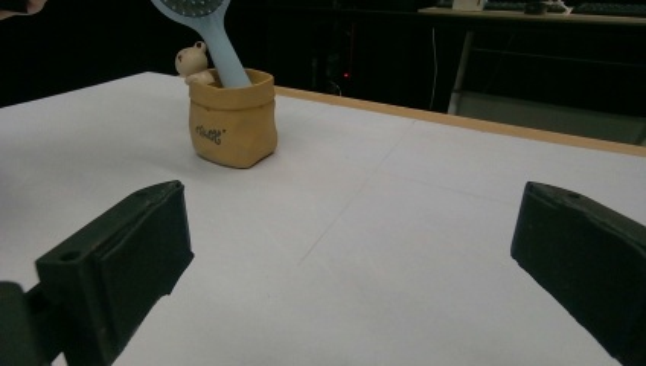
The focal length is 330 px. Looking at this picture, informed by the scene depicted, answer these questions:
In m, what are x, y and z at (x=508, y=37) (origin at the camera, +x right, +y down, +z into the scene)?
(0.808, -0.632, 1.431)

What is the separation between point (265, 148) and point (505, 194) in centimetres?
21.5

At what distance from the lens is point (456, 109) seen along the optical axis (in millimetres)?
1612

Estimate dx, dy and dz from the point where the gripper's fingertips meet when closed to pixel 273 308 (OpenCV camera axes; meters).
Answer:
(-0.035, 0.062, 0.067)

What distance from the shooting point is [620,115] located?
134.2cm

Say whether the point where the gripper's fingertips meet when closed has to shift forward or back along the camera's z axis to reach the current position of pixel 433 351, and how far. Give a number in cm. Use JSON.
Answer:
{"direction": "forward", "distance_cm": 4.7}

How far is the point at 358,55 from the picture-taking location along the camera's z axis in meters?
1.952

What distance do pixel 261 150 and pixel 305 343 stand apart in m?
0.192

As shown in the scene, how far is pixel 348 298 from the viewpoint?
0.613ft

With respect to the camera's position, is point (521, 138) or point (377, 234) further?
point (521, 138)

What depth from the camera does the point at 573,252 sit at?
72mm

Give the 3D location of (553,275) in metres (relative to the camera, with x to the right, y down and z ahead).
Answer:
(0.055, 0.022, 0.078)

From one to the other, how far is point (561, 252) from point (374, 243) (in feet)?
0.504

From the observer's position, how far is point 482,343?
0.163 meters

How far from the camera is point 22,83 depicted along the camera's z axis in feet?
3.139

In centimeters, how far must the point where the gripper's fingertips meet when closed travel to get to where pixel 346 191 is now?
16.9

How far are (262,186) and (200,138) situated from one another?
0.080 meters

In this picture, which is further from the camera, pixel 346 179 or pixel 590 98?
pixel 590 98

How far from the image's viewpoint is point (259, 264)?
0.682 feet

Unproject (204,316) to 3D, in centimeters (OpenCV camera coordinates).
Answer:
(-6.2, 7.1, 17.5)

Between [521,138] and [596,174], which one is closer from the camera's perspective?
[596,174]

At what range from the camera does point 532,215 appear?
8.3 centimetres

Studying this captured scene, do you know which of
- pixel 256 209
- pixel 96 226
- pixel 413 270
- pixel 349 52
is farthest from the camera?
pixel 349 52

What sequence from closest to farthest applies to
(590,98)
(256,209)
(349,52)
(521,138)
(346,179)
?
(256,209)
(346,179)
(521,138)
(590,98)
(349,52)

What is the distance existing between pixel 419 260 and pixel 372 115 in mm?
264

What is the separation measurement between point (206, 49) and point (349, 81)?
1830 millimetres

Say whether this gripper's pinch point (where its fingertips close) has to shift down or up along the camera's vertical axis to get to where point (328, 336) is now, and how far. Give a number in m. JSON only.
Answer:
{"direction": "down", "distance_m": 0.071}
